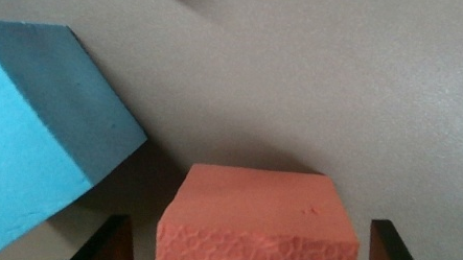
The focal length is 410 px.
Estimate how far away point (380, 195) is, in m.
0.18
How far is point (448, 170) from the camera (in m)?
0.18
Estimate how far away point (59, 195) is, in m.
0.12
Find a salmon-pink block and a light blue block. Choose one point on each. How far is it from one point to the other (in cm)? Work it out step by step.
Salmon-pink block: pixel (256, 255), depth ≈ 11.8 cm
Light blue block: pixel (36, 126), depth ≈ 11.5 cm
Offset across the image ≈ 7.4 cm
Depth offset = 11.8 - 11.5 = 0.3 cm
Distance = √(offset across the image² + depth offset²) = √(7.4² + 0.3²) = 7.4 cm
